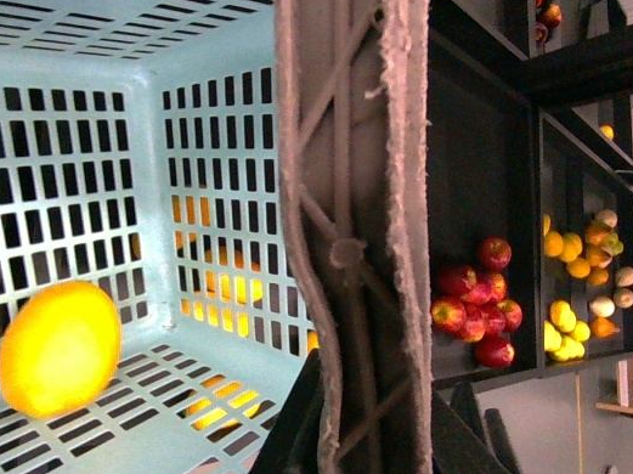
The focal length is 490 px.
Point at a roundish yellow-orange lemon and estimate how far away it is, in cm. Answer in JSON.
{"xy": [60, 348], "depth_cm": 27.2}
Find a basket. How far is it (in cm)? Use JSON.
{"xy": [27, 145], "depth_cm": 28.7}
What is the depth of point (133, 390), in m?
0.305
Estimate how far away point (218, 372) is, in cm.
32.3
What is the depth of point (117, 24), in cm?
24.0
